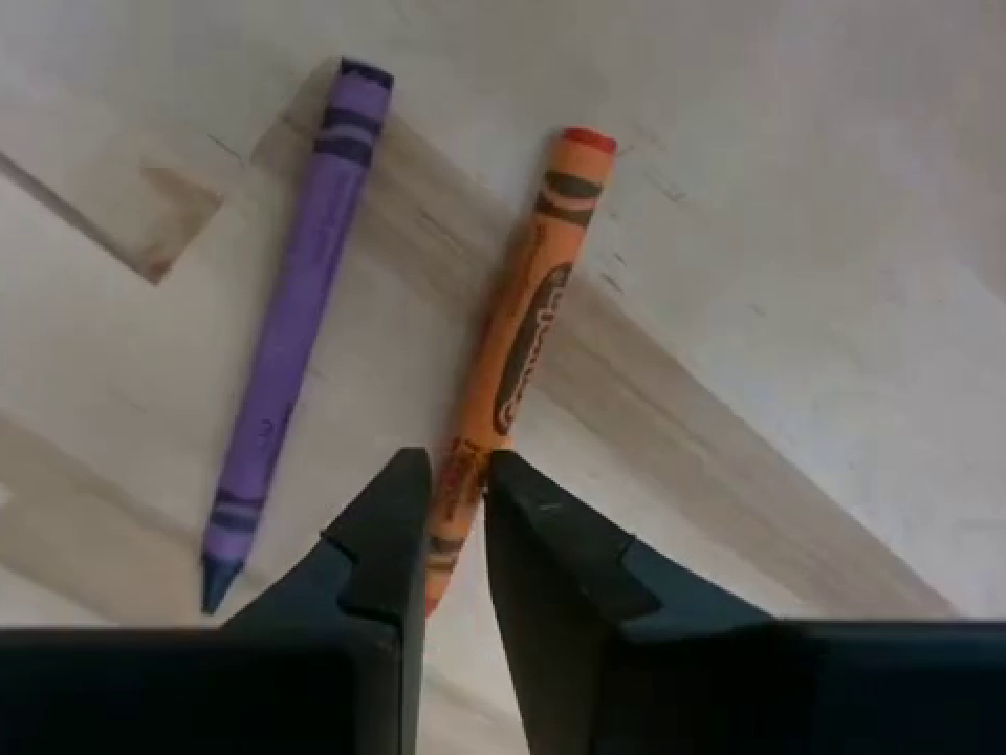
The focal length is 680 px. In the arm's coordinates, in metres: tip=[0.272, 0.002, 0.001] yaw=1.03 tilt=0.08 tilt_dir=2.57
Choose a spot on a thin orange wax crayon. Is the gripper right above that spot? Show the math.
Thin orange wax crayon: pixel (518, 342)
Where the gripper would land: (468, 482)
Error right in the picture ≈ 0.007 m
Error up in the picture ≈ 0.024 m
Picture right, in the arm's axes = (cos(yaw), sin(yaw)) = (cos(1.03), sin(1.03)) = (0.515, 0.857)
Picture up, in the arm's axes = (-sin(yaw), cos(yaw)) = (-0.857, 0.515)
Move = error right * picture right + error up * picture up = 0.007 * (0.515, 0.857) + 0.024 * (-0.857, 0.515) = (-0.017, 0.018) m
Goal = tip + move = (0.272, 0.002) + (-0.017, 0.018) = (0.255, 0.020) m
Length of the move = sqrt((-0.017)^2 + 0.018^2) = 0.025 m
Lined up (within 0.02 m)? 0.025 >= 0.02, so no
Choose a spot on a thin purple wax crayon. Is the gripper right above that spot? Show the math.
Thin purple wax crayon: pixel (288, 344)
Where the gripper would land: (468, 482)
Error right in the picture ≈ -0.029 m
Error up in the picture ≈ 0.023 m
Picture right, in the arm's axes = (cos(yaw), sin(yaw)) = (cos(1.03), sin(1.03)) = (0.515, 0.857)
Picture up, in the arm's axes = (-sin(yaw), cos(yaw)) = (-0.857, 0.515)
Move = error right * picture right + error up * picture up = -0.029 * (0.515, 0.857) + 0.023 * (-0.857, 0.515) = (-0.035, -0.013) m
Goal = tip + move = (0.272, 0.002) + (-0.035, -0.013) = (0.237, -0.011) m
Length of the move = sqrt((-0.035)^2 + (-0.013)^2) = 0.037 m
Lined up (within 0.02 m)? 0.037 >= 0.02, so no
